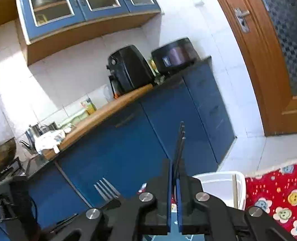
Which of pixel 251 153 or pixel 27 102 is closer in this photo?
pixel 27 102

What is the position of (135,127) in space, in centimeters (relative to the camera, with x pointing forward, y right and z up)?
(79.2, -5.9, -3.5)

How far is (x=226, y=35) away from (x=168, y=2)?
1.873 feet

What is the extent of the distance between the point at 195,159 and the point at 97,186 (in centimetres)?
65.2

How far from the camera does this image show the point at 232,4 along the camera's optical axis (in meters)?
0.873

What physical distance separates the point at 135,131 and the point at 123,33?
1.029 meters

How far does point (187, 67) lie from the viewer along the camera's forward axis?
1051 mm

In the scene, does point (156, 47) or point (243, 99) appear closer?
point (243, 99)

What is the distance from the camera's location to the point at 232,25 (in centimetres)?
95.8

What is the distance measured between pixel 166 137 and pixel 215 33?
870 millimetres

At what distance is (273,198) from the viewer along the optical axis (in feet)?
0.835

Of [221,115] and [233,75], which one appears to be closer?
[233,75]

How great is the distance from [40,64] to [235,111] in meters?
1.560

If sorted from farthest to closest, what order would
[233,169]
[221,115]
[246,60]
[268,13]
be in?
[221,115] → [233,169] → [246,60] → [268,13]

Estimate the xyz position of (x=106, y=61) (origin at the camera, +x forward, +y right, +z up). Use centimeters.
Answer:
(128.0, -34.1, 46.5)

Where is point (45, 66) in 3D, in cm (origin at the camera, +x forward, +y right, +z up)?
(98.5, -71.3, 36.0)

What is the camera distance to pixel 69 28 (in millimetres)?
805

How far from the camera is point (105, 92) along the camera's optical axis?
1.244m

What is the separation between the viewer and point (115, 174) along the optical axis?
701 millimetres

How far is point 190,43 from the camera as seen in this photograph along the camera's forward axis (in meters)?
1.143

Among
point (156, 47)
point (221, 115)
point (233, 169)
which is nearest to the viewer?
point (233, 169)

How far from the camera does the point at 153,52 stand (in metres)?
1.202

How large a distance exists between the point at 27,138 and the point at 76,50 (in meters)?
0.702
